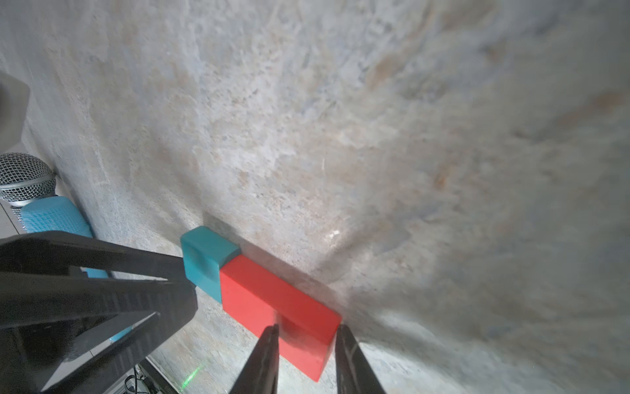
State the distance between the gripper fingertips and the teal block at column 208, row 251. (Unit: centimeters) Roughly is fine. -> 6
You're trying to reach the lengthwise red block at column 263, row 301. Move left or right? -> left
